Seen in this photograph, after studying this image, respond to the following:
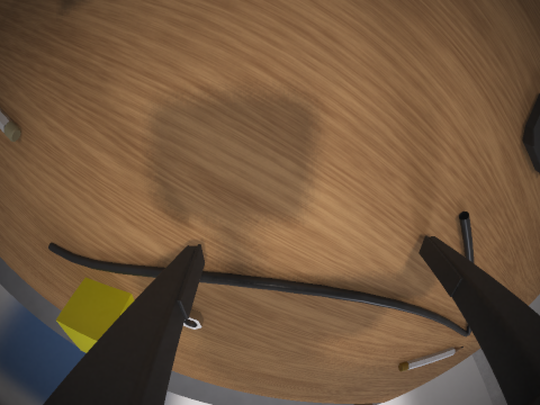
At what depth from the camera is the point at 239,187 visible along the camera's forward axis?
0.090 m

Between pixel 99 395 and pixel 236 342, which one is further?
pixel 236 342

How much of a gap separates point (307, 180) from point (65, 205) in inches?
5.08

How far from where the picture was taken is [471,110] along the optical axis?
0.069 m

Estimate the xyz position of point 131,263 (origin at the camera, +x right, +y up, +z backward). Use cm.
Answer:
(-7.8, -3.4, -11.4)

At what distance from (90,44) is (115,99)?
2.9cm

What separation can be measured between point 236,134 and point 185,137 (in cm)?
2.0

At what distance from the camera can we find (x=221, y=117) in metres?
0.078

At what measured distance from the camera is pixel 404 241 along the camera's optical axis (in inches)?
3.95

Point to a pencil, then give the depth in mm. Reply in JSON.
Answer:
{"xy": [428, 359], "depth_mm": 166}

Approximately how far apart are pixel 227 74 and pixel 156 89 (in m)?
0.027

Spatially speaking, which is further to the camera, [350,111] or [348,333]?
[348,333]

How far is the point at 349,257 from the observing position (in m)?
0.105

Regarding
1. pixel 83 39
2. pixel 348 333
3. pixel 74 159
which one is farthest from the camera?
pixel 348 333

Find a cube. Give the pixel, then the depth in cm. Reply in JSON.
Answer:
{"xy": [92, 312], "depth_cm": 10.6}

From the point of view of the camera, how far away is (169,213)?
0.318ft

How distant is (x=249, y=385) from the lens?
0.643 ft

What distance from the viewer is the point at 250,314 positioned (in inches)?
5.06

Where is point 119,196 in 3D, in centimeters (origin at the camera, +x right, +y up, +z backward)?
(-6.9, 0.3, -9.4)

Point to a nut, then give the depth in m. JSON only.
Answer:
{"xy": [196, 317], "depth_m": 0.125}
